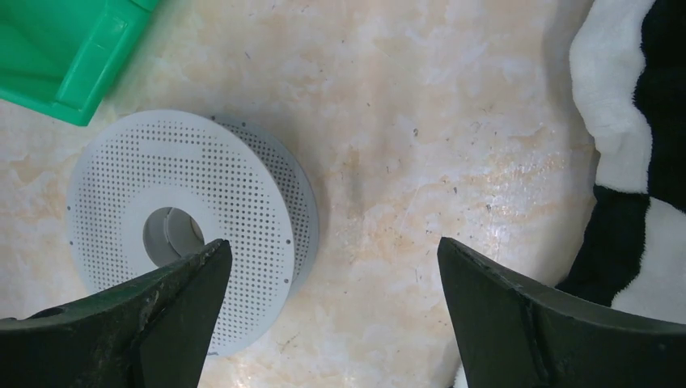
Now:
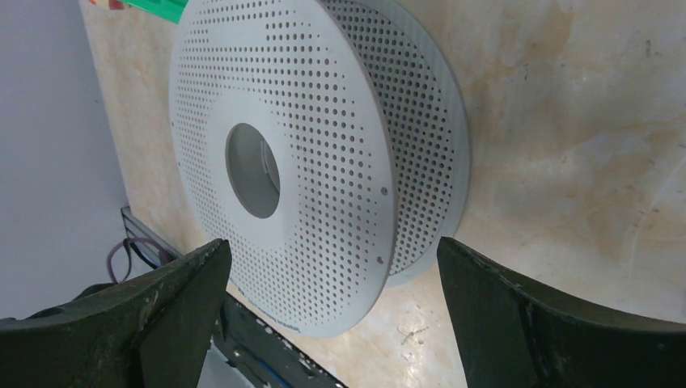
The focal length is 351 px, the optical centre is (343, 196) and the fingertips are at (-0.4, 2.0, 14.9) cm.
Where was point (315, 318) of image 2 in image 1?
[234, 337]
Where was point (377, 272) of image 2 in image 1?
[285, 288]
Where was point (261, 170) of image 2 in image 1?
[164, 240]
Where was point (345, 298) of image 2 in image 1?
[260, 313]
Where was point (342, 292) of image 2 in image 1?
[258, 309]
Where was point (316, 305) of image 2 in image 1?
[235, 326]
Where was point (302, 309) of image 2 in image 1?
[222, 334]
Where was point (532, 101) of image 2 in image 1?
[346, 189]
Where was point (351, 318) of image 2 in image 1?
[264, 327]
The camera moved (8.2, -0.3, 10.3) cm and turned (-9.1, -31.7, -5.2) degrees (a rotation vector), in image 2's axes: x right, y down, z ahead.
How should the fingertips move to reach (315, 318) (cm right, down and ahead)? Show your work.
In image 1: (234, 337)
Lens distortion: small
Corrected for the turn = (234, 337) rotated by (9.1, 31.7, 5.2) degrees = (425, 271)
Shift in x = 425 − 315 = 110 px
Pixels from centre = 425 − 343 = 82 px
Depth = (focal length × move right − pixels from centre × move ahead) / shift = (351 × 8.2 − 82 × 10.3) / 110 = (2878.2 − 844.6) / 110 = 2033.6 / 110 = 18.5 cm
Right of the camera = (x − centre x) × depth / focal length = (315 − 343) × 18.5 / 351 = -1.5 cm
Down from the camera = (y − centre y) × depth / focal length = (318 − 196) × 18.5 / 351 = 6.4 cm
From the fingertips = (right, down, depth) − fingertips = (-1.5, 6.4, 18.5) − (-0.4, 2.0, 14.9) = (-1.1, 4.4, 3.6) cm
Between the fingers? no
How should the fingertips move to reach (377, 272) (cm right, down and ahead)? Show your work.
In image 1: (285, 288)
Lens distortion: small
Corrected for the turn = (285, 288) rotated by (9.1, 31.7, 5.2) degrees = (480, 236)
Shift in x = 480 − 377 = 103 px
Pixels from centre = 480 − 343 = 137 px
Depth = (focal length × move right − pixels from centre × move ahead) / shift = (351 × 8.2 − 137 × 10.3) / 103 = (2878.2 − 1411.1) / 103 = 1467.1 / 103 = 14.2 cm
Right of the camera = (x − centre x) × depth / focal length = (377 − 343) × 14.2 / 351 = 1.4 cm
Down from the camera = (y − centre y) × depth / focal length = (272 − 196) × 14.2 / 351 = 3.1 cm
From the fingertips = (right, down, depth) − fingertips = (1.4, 3.1, 14.2) − (-0.4, 2.0, 14.9) = (1.8, 1.1, -0.7) cm
Between the fingers? yes
